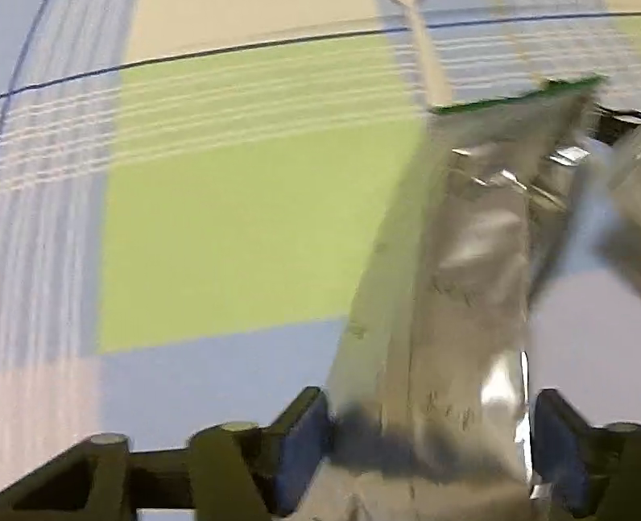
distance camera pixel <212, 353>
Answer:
Roughly 20.9 cm from the viewpoint.
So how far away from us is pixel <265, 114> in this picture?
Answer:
Close to 27.8 cm.
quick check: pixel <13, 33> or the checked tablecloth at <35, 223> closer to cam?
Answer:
That's the checked tablecloth at <35, 223>.
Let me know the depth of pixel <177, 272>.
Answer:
Maybe 23.0 cm.
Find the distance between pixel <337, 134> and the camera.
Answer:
It's 26.8 cm away.
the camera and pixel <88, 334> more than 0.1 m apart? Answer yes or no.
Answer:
Yes
